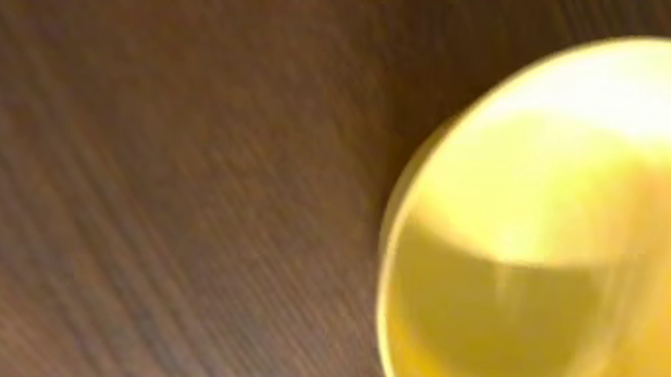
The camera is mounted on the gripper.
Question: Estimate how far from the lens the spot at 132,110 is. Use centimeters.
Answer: about 17.5 cm

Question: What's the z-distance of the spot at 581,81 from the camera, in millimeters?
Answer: about 185 mm

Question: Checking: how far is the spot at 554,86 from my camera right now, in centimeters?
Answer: about 18.7 cm

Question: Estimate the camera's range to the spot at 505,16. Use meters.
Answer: about 0.188 m

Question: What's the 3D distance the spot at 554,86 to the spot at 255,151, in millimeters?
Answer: about 89 mm

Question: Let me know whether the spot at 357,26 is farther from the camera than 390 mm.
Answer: no

